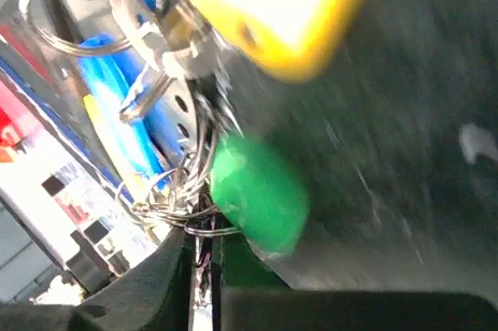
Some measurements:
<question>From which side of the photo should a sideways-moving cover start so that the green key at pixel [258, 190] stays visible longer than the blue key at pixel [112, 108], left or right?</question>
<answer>left</answer>
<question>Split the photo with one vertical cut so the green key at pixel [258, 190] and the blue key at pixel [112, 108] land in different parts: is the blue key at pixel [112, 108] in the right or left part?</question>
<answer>left</answer>
